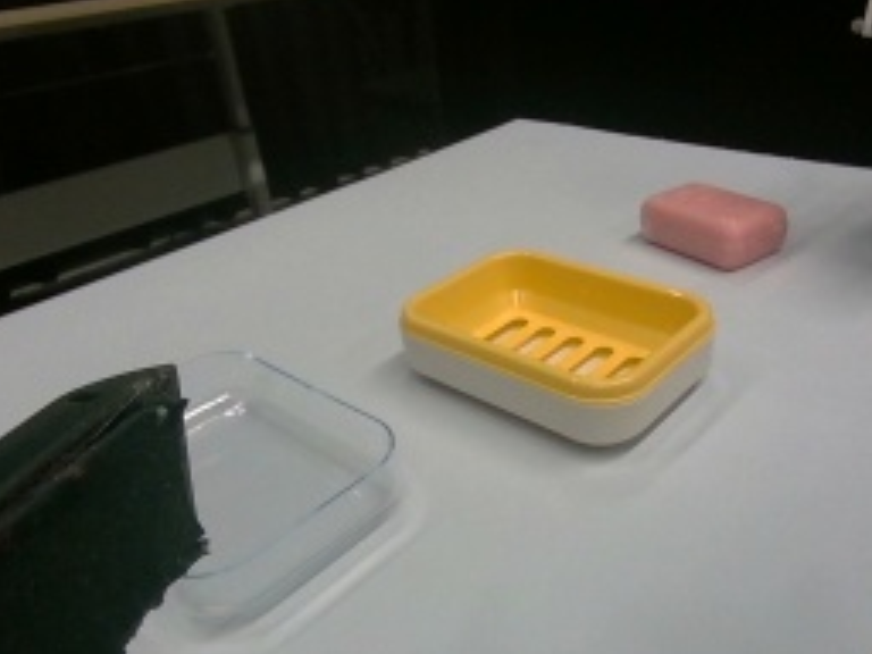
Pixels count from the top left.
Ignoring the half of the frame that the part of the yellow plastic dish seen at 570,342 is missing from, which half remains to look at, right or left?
Right
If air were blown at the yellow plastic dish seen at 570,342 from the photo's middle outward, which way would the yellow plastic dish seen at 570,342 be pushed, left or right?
Right
